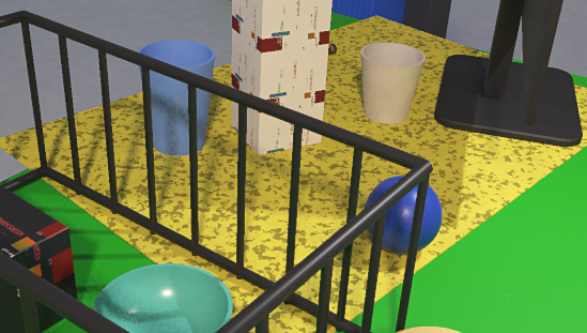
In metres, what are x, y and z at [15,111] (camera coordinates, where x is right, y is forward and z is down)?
(-0.989, 2.676, -0.195)

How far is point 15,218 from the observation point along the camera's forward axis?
52.8 cm

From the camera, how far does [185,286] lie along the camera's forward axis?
0.56 meters

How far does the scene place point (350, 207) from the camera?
497 millimetres

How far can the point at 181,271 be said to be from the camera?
0.56 metres

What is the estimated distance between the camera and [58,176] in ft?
2.30

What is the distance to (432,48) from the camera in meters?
1.06

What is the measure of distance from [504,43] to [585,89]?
177 millimetres

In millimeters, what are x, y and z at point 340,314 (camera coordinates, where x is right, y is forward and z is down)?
(35, 544, 108)

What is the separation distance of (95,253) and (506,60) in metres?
0.53

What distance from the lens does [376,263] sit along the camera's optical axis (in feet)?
1.41

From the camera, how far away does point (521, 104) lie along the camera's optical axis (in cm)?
89.2

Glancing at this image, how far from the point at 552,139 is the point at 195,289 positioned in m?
0.46

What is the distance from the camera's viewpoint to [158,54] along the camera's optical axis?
2.505 feet

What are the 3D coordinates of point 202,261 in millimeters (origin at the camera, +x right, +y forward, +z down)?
(-75, 617, 79)

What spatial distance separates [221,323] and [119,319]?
0.247 feet
